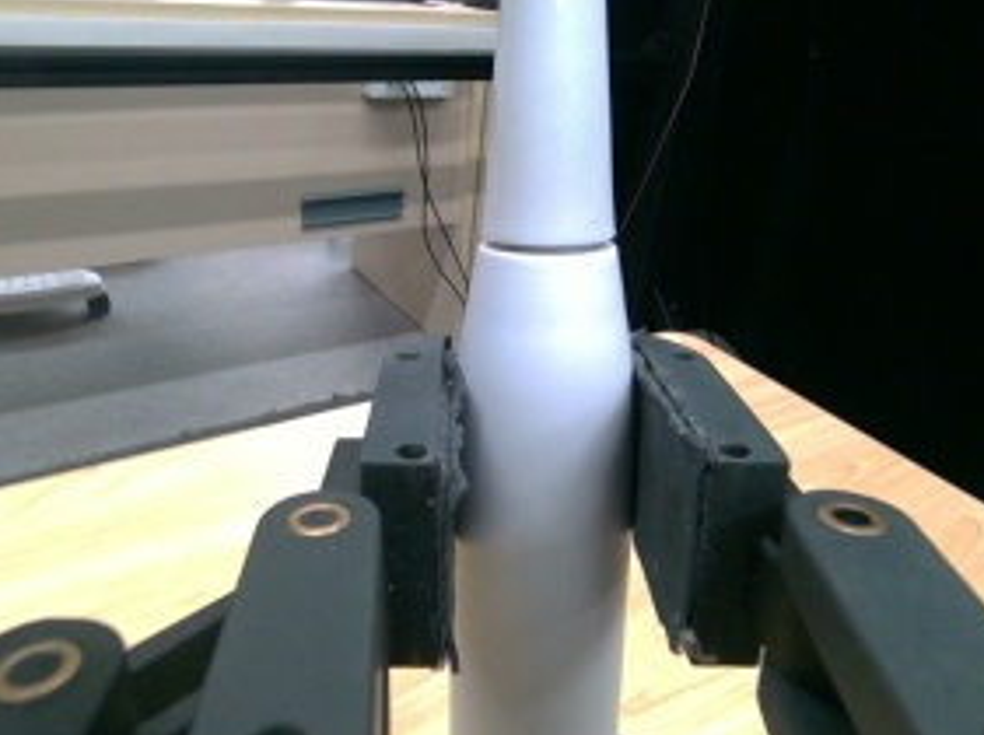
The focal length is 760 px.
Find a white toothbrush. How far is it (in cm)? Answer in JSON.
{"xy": [548, 463], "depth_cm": 9.3}
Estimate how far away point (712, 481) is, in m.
0.075
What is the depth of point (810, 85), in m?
1.178
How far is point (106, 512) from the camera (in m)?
0.364
